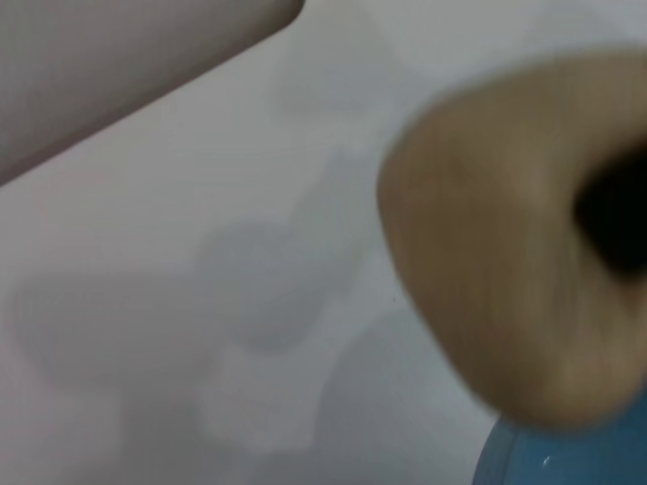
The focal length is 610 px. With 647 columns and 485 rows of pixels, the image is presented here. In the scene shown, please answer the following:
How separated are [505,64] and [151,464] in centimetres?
31.7

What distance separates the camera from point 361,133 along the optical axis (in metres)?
0.356

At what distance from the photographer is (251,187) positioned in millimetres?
327

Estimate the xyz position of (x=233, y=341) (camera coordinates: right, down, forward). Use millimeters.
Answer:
(-39, 45, 287)

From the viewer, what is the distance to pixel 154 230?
307mm

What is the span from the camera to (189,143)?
1.095 ft

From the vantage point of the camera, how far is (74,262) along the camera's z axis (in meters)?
0.293

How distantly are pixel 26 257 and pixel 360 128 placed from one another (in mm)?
189

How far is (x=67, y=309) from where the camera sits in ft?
0.924

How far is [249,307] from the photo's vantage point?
296 mm

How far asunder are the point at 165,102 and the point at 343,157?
0.104 m

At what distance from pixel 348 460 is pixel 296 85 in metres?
0.212

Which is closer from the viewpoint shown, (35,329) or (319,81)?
(35,329)

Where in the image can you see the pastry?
[485,263]

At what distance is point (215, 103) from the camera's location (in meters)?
0.349

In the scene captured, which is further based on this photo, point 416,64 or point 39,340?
point 416,64

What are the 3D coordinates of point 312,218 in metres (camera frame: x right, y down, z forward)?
(-0.002, -0.014, 0.324)
